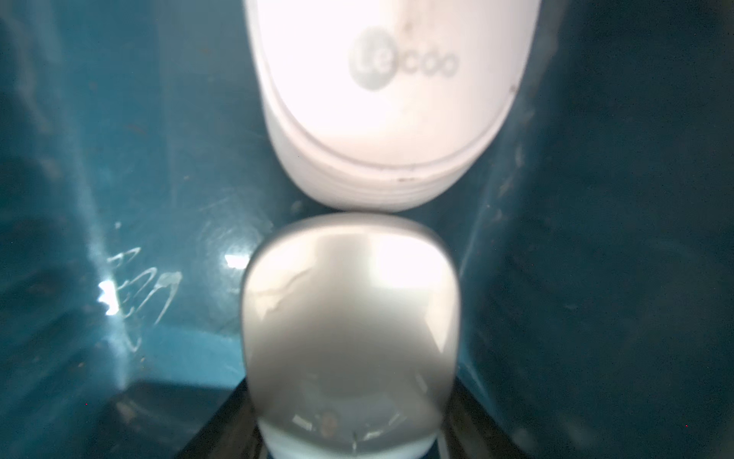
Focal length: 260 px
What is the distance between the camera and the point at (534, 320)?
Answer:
Close to 7.9 centimetres.
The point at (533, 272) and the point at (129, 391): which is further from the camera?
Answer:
Farther: the point at (129, 391)
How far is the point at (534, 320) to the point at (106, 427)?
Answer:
My estimate is 15.7 centimetres.
